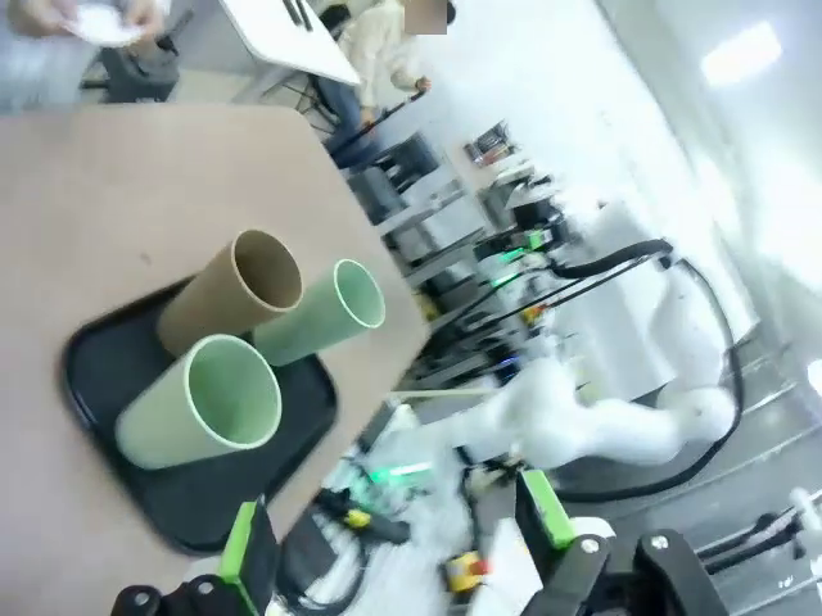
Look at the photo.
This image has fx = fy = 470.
how far is it the mint cup near (215, 404) to the tray near (116, 358) 4.9 inches
need width of the tan cup near (209, 302) 2.7 inches
